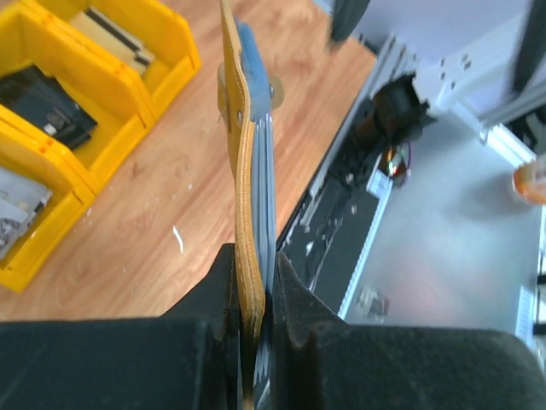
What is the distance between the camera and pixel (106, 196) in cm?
42.8
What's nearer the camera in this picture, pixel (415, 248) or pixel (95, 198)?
pixel (95, 198)
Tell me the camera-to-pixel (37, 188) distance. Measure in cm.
38.1
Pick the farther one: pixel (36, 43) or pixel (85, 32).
pixel (85, 32)
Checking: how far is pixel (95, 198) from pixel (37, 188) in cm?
6.0
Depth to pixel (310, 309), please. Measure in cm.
8.7
